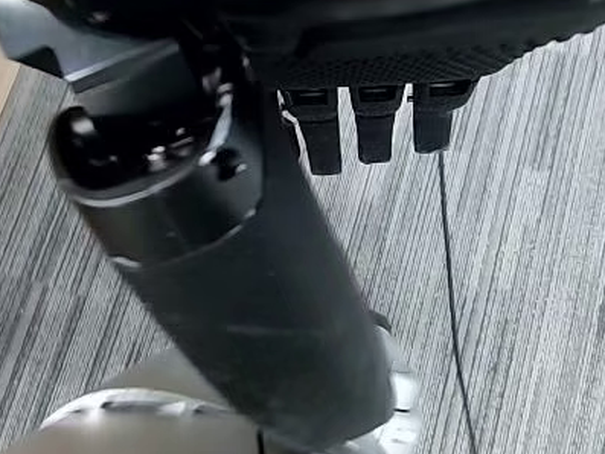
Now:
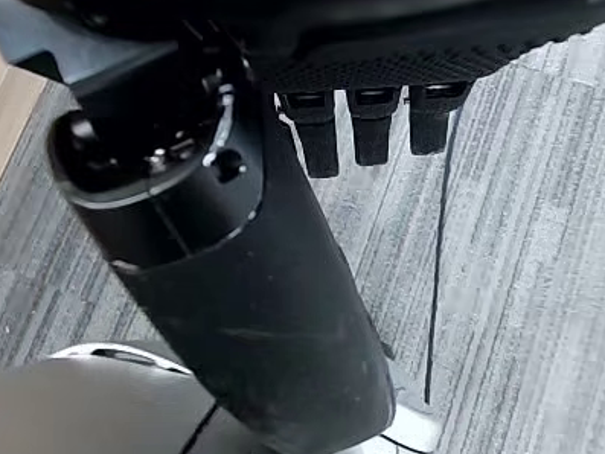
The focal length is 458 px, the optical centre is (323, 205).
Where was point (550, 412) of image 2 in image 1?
[544, 368]
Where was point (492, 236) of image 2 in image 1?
[478, 203]
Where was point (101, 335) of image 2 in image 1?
[93, 330]
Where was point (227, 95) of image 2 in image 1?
on the gripper
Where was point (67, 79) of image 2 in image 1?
on the gripper
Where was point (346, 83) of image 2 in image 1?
on the gripper
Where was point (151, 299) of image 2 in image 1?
on the gripper
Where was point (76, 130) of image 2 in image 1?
on the gripper
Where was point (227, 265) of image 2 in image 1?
on the gripper
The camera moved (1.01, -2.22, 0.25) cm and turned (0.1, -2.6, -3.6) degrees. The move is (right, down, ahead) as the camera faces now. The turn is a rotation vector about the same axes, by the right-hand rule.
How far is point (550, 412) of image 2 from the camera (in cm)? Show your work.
In image 1: (544, 368)
Lens distortion: small
With the camera's turn undone = (544, 368) rotated by (-0.1, 2.6, 3.6) degrees = (559, 387)
Shift in y = 387 - 412 = -25 px
Pixels from centre = 387 - 205 = 182 px
Depth = (focal length * move down - pixels from centre * move ahead) / shift = (458 * (-2.22) - 182 * 0.25) / (-25) = (-1016.76 - 45.5) / (-25) = -1062.26 / (-25) = 42.5 cm
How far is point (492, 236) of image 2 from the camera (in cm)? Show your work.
In image 1: (478, 203)
Lens distortion: small
With the camera's turn undone = (478, 203) rotated by (-0.1, 2.6, 3.6) degrees = (501, 214)
Shift in y = 214 - 236 = -22 px
Pixels from centre = 214 - 205 = 9 px
Depth = (focal length * move down - pixels from centre * move ahead) / shift = (458 * (-2.22) - 9 * 0.25) / (-22) = (-1016.76 - 2.25) / (-22) = -1019.01 / (-22) = 46.3 cm
